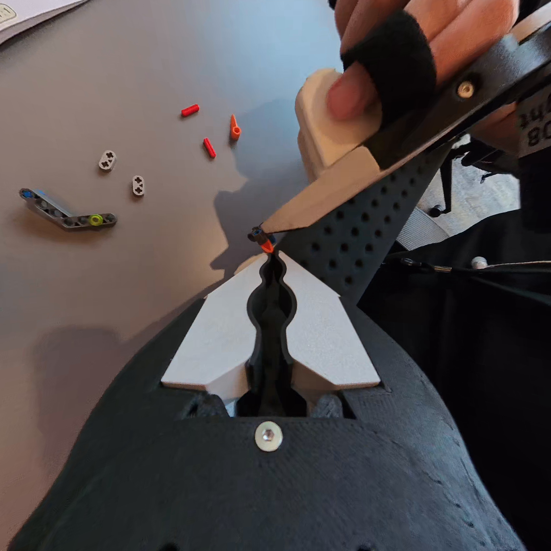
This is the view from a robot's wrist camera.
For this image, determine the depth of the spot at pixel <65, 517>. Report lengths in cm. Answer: 4.0
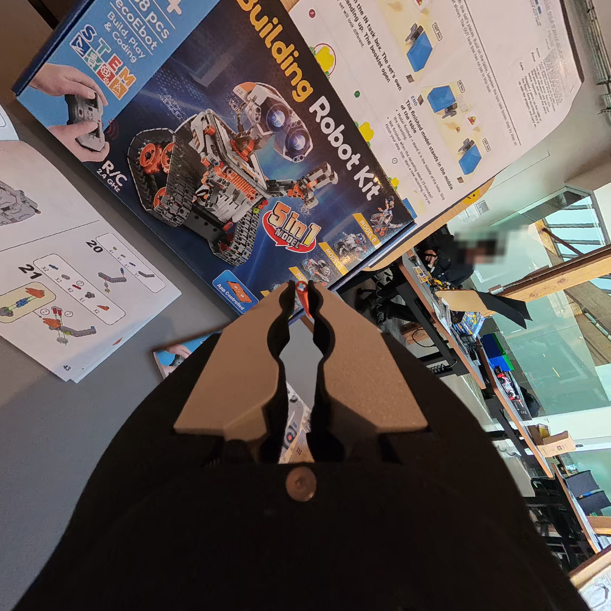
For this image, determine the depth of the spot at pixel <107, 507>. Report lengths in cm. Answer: 5.0
